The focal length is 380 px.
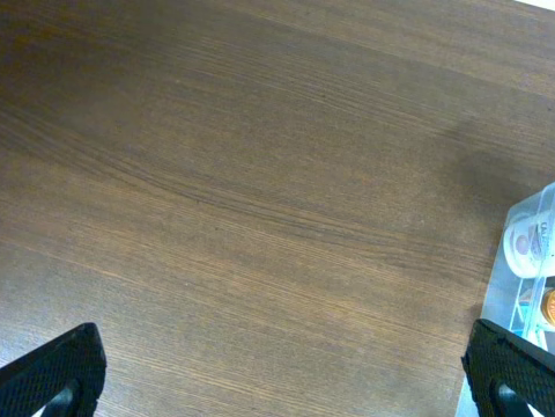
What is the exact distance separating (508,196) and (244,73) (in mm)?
363

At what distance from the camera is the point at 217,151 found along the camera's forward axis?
45.8cm

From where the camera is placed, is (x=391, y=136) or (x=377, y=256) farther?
(x=391, y=136)

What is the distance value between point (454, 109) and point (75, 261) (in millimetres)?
493

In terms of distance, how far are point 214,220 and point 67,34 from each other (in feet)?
1.07

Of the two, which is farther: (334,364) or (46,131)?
(46,131)

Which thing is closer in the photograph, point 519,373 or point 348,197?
point 519,373

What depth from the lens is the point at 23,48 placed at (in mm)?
494

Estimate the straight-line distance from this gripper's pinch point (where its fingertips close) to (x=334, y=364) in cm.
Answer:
33.0

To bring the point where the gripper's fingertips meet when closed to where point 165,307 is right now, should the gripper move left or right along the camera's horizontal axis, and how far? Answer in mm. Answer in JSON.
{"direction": "left", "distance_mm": 122}

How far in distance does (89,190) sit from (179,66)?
0.19m

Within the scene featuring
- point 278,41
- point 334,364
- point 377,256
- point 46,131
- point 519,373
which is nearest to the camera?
point 519,373

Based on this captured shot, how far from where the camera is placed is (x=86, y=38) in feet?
1.64

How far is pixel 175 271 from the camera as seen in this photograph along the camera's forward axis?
41.7cm

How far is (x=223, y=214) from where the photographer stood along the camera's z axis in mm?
436

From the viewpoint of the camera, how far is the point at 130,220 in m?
0.43

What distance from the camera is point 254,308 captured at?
1.337ft

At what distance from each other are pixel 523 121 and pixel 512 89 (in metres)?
0.05

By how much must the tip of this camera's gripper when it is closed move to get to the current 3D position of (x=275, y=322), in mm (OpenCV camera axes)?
(-4, 89, 308)

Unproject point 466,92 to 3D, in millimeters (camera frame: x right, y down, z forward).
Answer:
(249, -153, 485)

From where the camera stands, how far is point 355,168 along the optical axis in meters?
0.45

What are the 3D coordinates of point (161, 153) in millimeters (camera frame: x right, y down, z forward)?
(-139, -66, 456)

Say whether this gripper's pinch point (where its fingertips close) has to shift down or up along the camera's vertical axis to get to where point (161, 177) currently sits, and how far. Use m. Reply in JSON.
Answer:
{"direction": "up", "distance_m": 0.070}

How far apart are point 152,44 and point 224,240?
0.28m

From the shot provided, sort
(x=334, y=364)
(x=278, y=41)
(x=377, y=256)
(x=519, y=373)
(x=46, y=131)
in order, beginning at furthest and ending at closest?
(x=278, y=41)
(x=46, y=131)
(x=377, y=256)
(x=334, y=364)
(x=519, y=373)

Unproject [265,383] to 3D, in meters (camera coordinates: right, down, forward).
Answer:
(-0.012, 0.181, 0.386)

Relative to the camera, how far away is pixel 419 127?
46.9 cm
